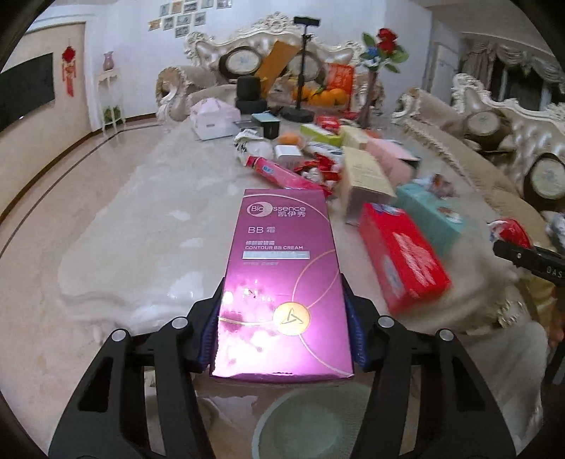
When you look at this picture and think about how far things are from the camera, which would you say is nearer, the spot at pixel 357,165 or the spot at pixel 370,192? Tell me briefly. Going with the spot at pixel 370,192.
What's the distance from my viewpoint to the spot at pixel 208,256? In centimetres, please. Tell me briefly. Around 18.0 centimeters.
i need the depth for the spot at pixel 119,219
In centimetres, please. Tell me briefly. 20.3 centimeters.
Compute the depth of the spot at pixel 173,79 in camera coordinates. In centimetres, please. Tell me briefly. Around 112.7 centimeters.
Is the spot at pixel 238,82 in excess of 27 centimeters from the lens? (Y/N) Y
